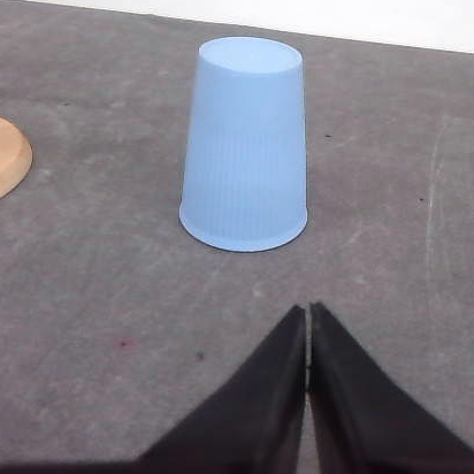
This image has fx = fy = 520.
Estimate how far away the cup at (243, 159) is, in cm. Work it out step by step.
Real span ≈ 12.5 cm
Opposite edges: (243, 37), (243, 251)
Span in the image = 251 − 37 = 214 px
Distance from the camera = focal length × real span ÷ span in the image = 520 × 12.5 ÷ 214 = 30.4 cm
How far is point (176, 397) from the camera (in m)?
0.227
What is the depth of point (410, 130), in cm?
48.1
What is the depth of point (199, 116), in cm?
28.5
